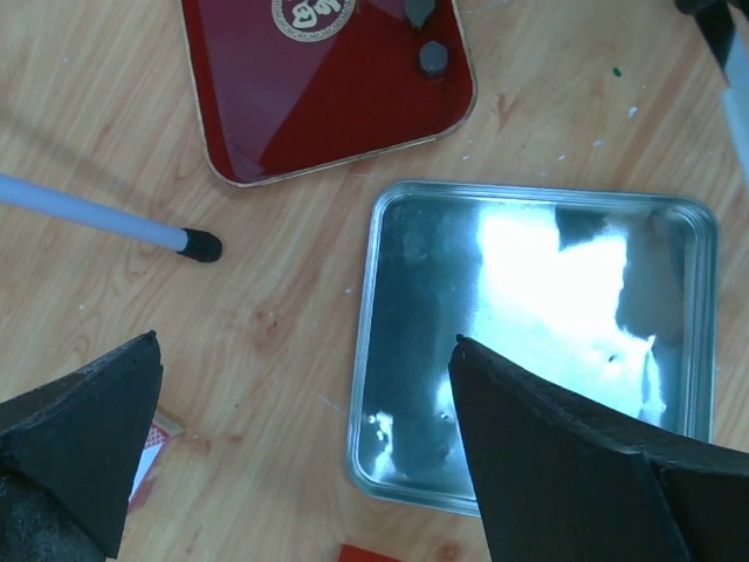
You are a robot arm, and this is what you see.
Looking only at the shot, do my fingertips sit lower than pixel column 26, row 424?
no
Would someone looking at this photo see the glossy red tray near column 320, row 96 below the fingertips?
no
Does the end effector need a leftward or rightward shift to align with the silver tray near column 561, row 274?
right
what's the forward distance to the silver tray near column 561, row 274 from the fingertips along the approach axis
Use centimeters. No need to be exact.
approx. 11 cm
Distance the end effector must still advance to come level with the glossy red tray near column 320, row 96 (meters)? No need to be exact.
approx. 0.22 m
